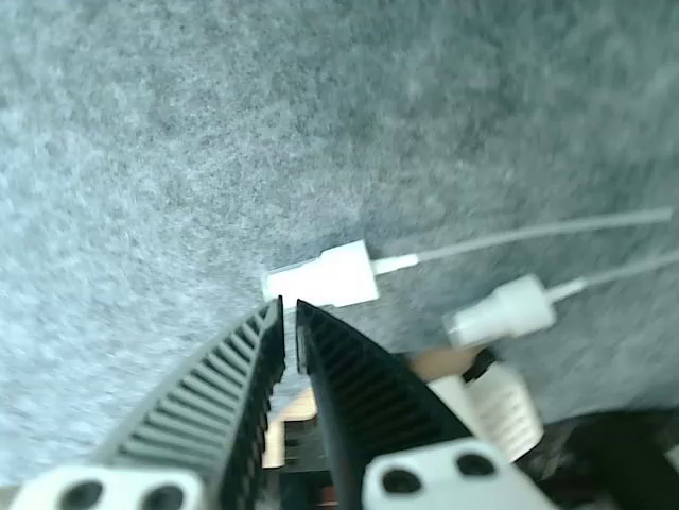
The spot at pixel <280, 282> appears at a camera distance of 20 cm.
The spot at pixel <133, 185> has a depth from the camera of 18 cm.
Measured from the camera, the spot at pixel <441, 186> is 19 cm away.
The spot at pixel <282, 201> is at a depth of 19 cm.
The spot at pixel <664, 260> has a depth from the camera of 21 cm.
The depth of the spot at pixel <67, 492> is 7 cm.
The spot at pixel <441, 186> and the spot at pixel <280, 282> sit about 8 cm from each other.
The z-distance from the camera to the spot at pixel <239, 192> is 18 cm.
